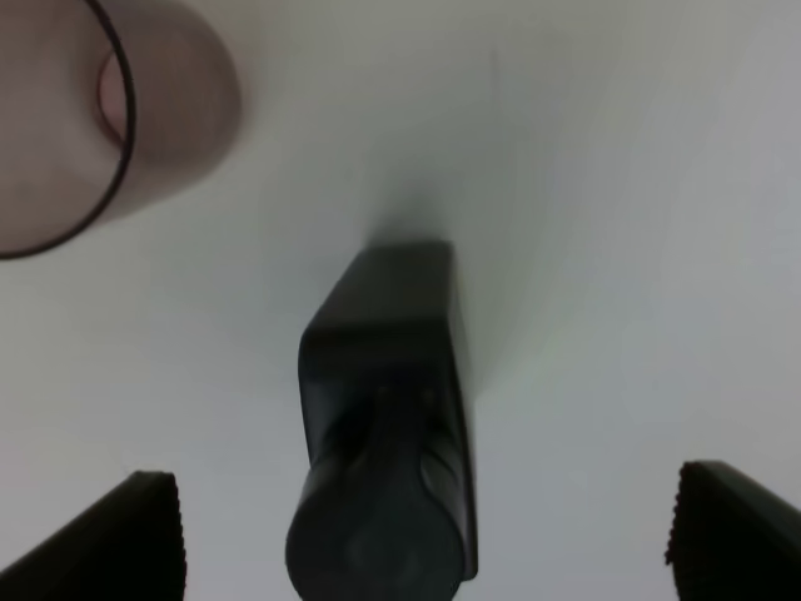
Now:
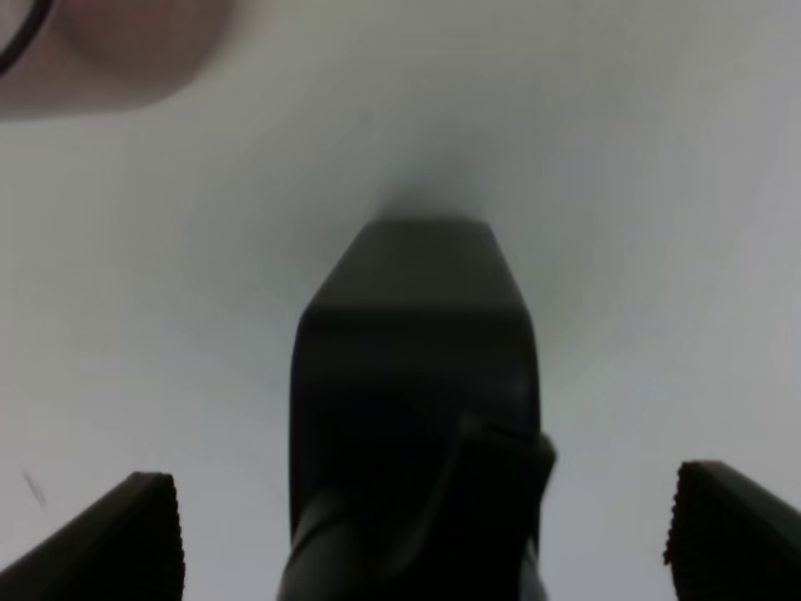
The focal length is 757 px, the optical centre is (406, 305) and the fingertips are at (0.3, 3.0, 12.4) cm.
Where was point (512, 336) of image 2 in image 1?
[437, 332]
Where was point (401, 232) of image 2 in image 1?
[383, 256]
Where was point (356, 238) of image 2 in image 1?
[348, 267]
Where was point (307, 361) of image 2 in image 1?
[308, 366]
